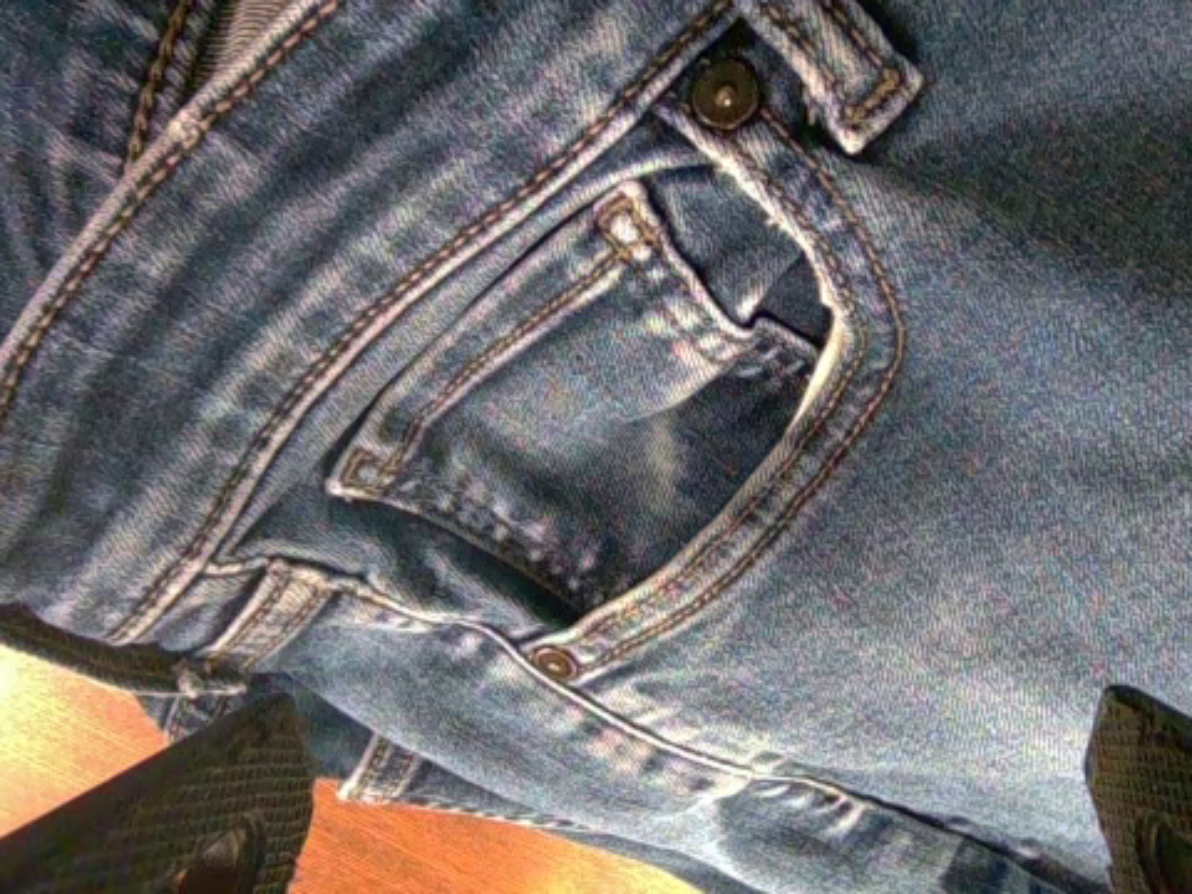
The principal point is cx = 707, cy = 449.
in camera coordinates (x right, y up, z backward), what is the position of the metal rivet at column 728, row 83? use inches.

[0.2, 2.7, -5.8]

